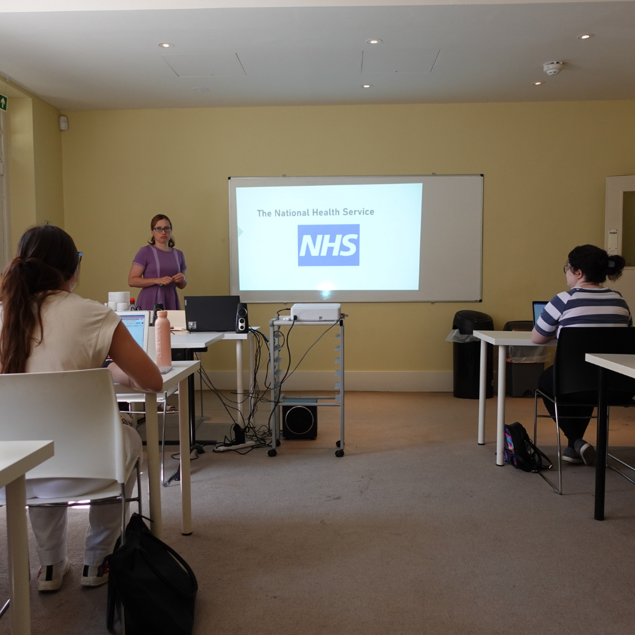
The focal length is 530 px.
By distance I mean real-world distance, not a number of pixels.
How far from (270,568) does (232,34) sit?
337 centimetres

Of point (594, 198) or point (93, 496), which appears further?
point (594, 198)

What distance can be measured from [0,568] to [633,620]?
2197 millimetres

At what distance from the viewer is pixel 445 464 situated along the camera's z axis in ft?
10.4

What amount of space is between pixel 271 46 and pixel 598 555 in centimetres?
371

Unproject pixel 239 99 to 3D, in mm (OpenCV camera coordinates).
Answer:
(-744, -2079, 5086)

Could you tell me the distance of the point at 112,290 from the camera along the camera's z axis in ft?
17.9

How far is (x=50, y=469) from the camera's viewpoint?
5.01 ft

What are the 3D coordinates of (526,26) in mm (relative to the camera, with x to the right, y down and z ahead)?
(1397, -1943, 3561)

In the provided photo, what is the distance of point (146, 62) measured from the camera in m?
4.16

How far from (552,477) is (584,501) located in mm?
348

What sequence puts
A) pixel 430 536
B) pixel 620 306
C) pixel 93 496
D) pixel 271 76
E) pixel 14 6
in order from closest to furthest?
pixel 93 496, pixel 430 536, pixel 620 306, pixel 14 6, pixel 271 76

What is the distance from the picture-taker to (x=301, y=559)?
2072 millimetres

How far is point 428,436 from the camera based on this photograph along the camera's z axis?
3.80 meters

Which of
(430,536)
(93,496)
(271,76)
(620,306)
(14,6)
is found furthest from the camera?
(271,76)

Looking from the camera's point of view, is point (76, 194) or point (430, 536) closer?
point (430, 536)

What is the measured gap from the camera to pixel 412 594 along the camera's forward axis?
1.83m

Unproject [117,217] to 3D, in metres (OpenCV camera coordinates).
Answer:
(-2.04, -1.02, 5.43)

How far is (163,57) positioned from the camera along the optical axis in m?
4.07

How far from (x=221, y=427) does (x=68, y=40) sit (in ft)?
9.81

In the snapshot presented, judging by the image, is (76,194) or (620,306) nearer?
(620,306)

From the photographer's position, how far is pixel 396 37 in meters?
3.74

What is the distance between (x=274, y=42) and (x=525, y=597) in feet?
12.1
